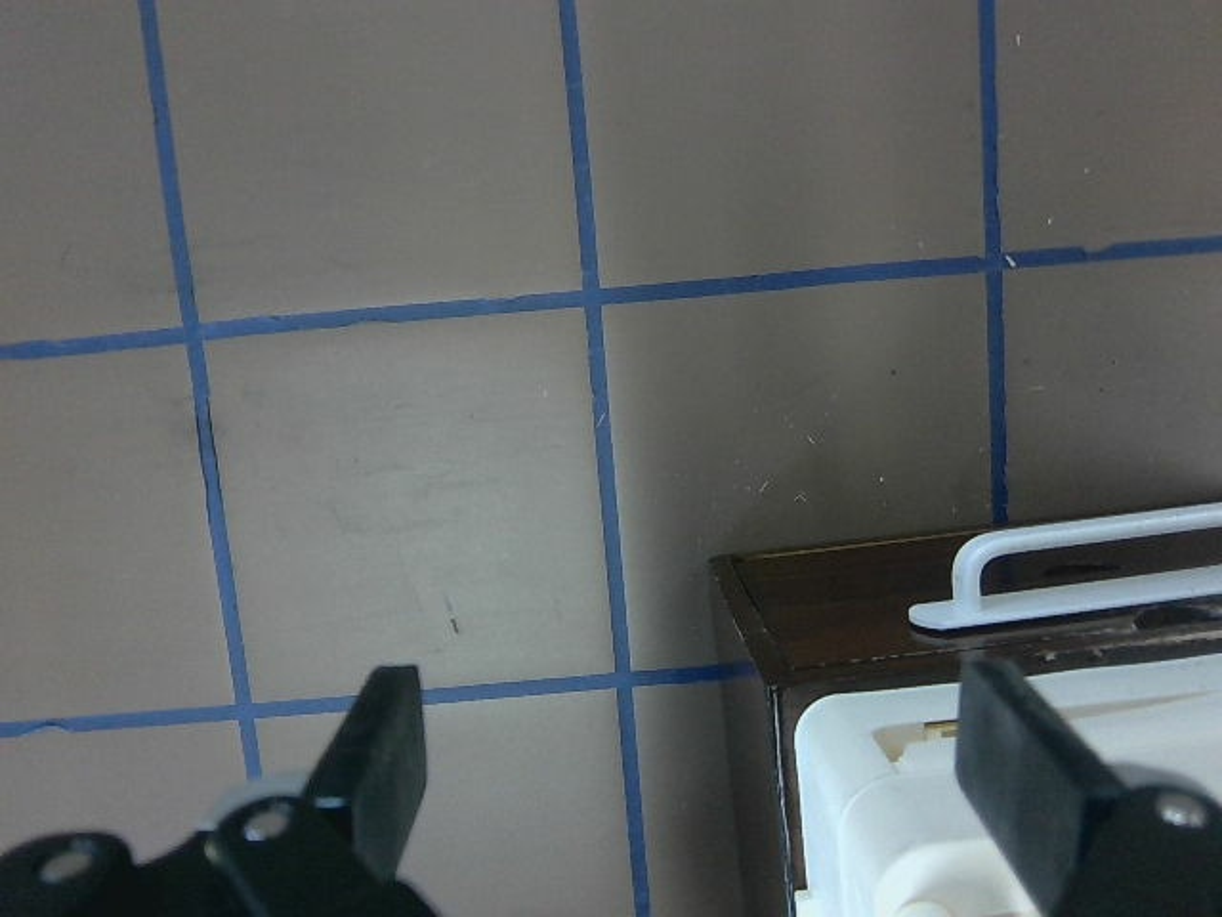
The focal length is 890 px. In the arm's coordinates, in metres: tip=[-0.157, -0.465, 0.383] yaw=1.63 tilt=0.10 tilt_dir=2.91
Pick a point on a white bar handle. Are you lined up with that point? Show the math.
White bar handle: pixel (969, 610)
Where the gripper would land: (643, 447)
Offset right in the picture ≈ 0.134 m
Offset up in the picture ≈ -0.054 m
Picture right, in the arm's axes = (cos(yaw), sin(yaw)) = (cos(1.63), sin(1.63)) = (-0.059, 0.998)
Picture up, in the arm's axes = (-sin(yaw), cos(yaw)) = (-0.998, -0.059)
Move = offset right × picture right + offset up × picture up = 0.134 × (-0.059, 0.998) + (-0.054) × (-0.998, -0.059) = (0.046, 0.137) m
New position = tip + move = (-0.157, -0.465) + (0.046, 0.137) = (-0.111, -0.328) m
Length of the move = √(0.046² + 0.137²) = 0.145 m
Lined up (within 0.02 m)? 0.145 ≥ 0.02, so no
